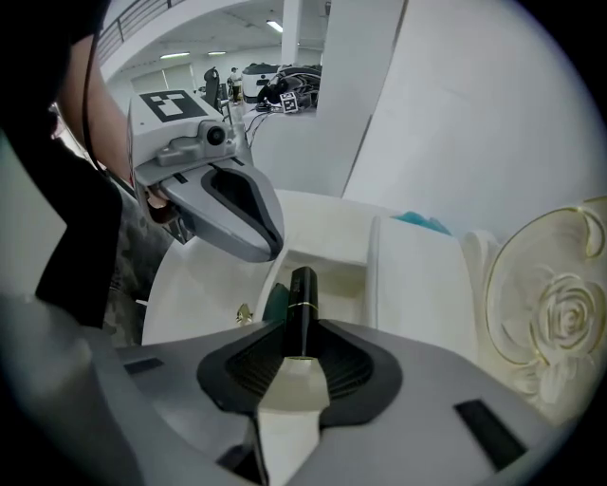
Please give distance of the black tube seen at x=302, y=293 from point x=250, y=346. (in mm) Format: JSON
Answer:
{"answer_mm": 64}
Point x=237, y=352 — depth? (in mm) Format: JSON
Answer:
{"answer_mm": 52}
Which is the far one, the black tube seen at x=302, y=293 or the open drawer seen at x=324, y=271? Format: JSON
Answer:
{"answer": "open drawer"}
Need depth of point x=250, y=346 from the camera. (in mm) Format: JSON
Answer:
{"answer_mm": 62}
Kindly provide the distance between point x=208, y=166 and point x=188, y=334. (in mm) Format: JSON
Answer:
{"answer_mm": 212}
How far from the camera would you say point x=373, y=233 is? (in mm) Format: JSON
Answer:
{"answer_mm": 126}
Work out how far point x=208, y=166 is from the camera's viewpoint. (in mm) Format: JSON
Answer:
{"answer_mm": 104}
How far is point x=404, y=257 from me, looking through this camera? (in mm) Format: JSON
Answer:
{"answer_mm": 113}
